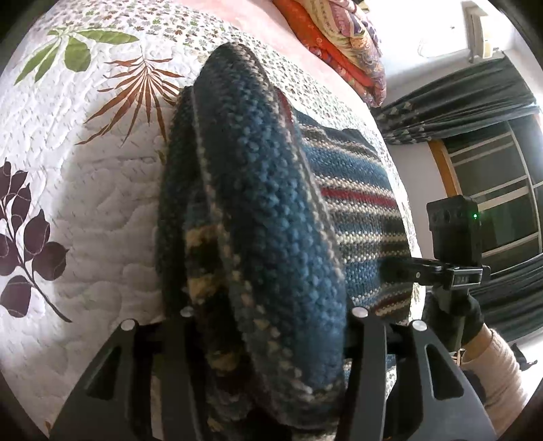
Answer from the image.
What is the depth value of the point at [111, 312]?
71 millimeters.
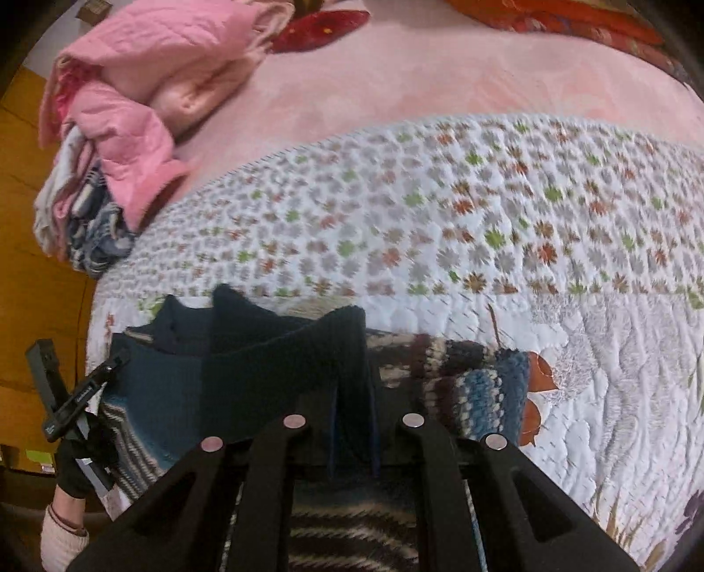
What is the depth value of the point at [201, 361]?
187 millimeters.
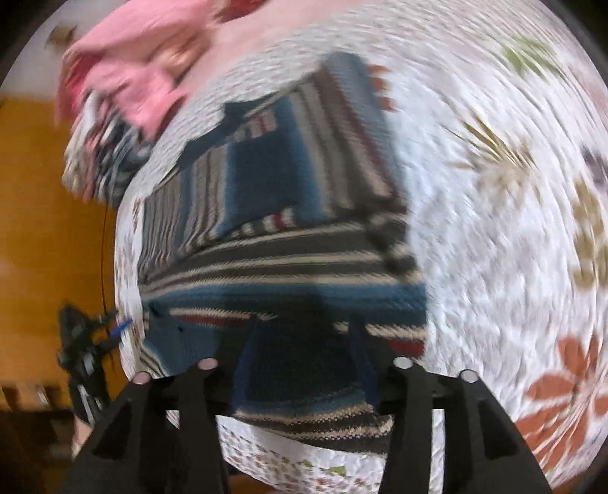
What is the depth value of the point at [485, 270]?
131 millimeters.
